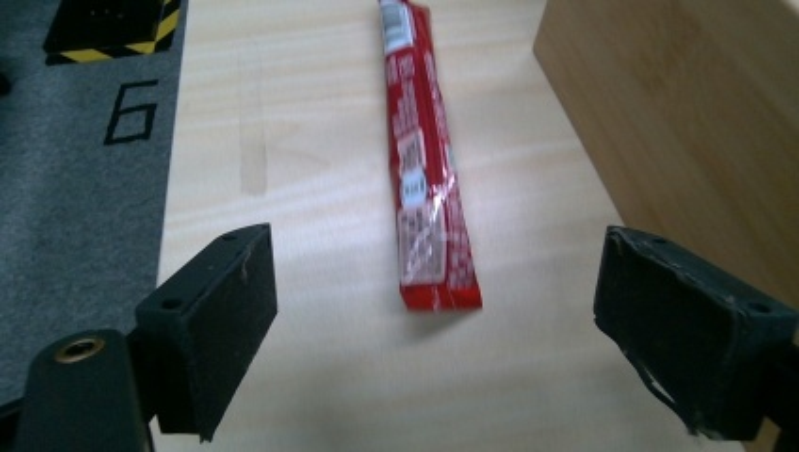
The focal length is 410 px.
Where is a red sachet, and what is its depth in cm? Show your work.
Pixel: (426, 177)
Opposite edges: (388, 161), (451, 150)
Apparent size = √((451 − 388)² + (161 − 150)²) = 64 px
Real size ≈ 2.3 cm
Distance from the camera = focal length × real size / apparent size = 410 × 2.3 / 64 = 14.7 cm
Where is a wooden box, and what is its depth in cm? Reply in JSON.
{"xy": [688, 121], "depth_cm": 10.3}
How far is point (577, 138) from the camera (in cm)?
15.5
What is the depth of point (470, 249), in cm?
13.1
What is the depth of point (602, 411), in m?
0.111
